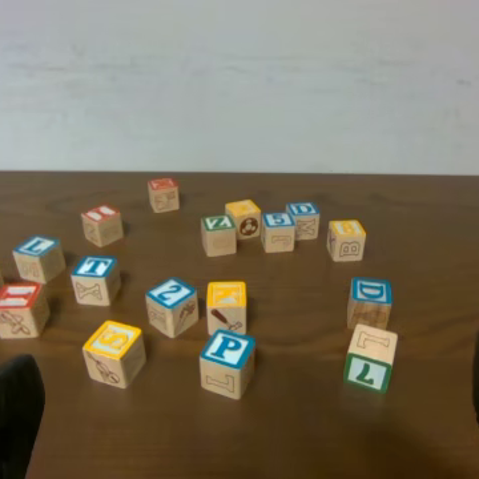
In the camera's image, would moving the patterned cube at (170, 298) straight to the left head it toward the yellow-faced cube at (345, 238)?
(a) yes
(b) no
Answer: b
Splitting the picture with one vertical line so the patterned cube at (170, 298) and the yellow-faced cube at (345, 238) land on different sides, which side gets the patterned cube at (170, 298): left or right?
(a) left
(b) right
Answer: a
